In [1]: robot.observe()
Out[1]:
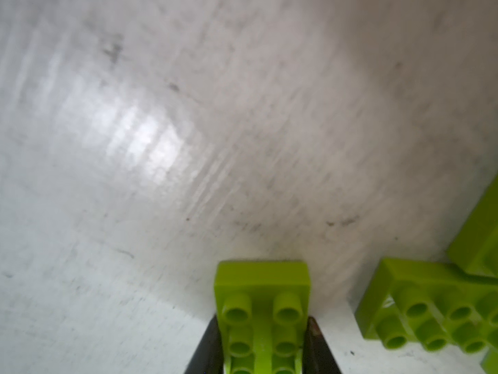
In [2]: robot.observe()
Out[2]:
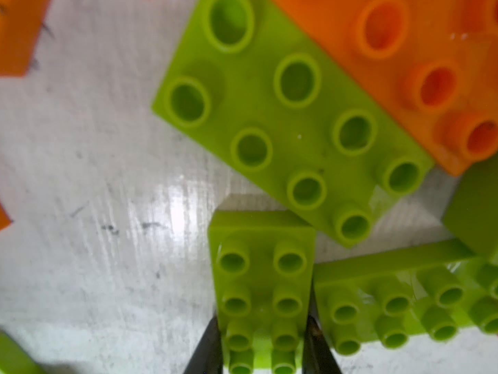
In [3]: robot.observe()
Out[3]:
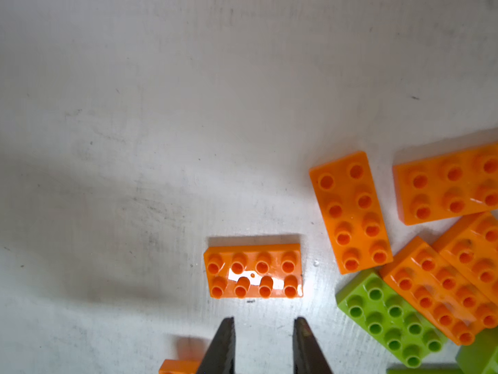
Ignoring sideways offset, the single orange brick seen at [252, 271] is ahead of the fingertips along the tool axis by 5.4 cm.
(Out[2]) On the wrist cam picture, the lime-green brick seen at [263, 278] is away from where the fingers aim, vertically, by 3.3 cm up.
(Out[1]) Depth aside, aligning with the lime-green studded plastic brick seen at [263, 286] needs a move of 0.1 cm right and 3.2 cm up.
